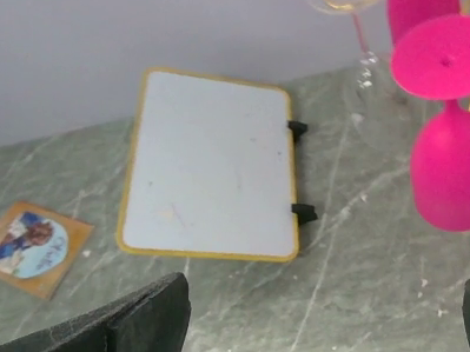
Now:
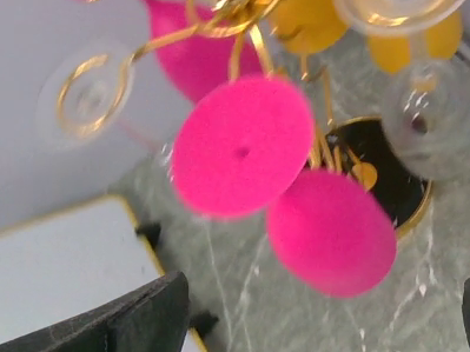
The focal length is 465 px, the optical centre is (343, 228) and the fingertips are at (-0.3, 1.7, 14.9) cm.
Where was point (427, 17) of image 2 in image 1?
out of view
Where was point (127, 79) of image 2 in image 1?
out of view
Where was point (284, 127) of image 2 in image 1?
out of view
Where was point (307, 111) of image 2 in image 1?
out of view
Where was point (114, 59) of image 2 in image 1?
out of view
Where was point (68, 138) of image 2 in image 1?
[323, 7]
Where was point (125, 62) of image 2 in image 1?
out of view
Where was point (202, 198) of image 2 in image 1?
[406, 80]
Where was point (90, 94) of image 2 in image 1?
out of view
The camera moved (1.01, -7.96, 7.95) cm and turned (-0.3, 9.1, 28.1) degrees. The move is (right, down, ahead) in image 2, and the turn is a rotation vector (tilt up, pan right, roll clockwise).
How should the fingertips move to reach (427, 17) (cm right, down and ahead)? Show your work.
In image 1: out of view, so can't triangulate
Estimated depth ≈ 21.5 cm
Right of the camera = (x - centre x) × depth / focal length = (427 - 343) × 21.5 / 465 = 3.9 cm
Down from the camera = (y - centre y) × depth / focal length = (17 - 228) × 21.5 / 465 = -9.8 cm
From the fingertips = (right, down, depth) - fingertips = (3.9, -9.8, 21.5) - (-0.3, 1.7, 14.9) = (4.2, -11.5, 6.6) cm
Is that point where the fingertips would close? no
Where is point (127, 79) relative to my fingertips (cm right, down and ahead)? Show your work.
In image 1: out of view, so can't triangulate
Estimated depth ≈ 25.7 cm
Right of the camera = (x - centre x) × depth / focal length = (127 - 343) × 25.7 / 465 = -11.9 cm
Down from the camera = (y - centre y) × depth / focal length = (79 - 228) × 25.7 / 465 = -8.2 cm
From the fingertips = (right, down, depth) - fingertips = (-11.9, -8.2, 25.7) - (-0.3, 1.7, 14.9) = (-11.6, -9.9, 10.8) cm
Is that point where the fingertips would close? no
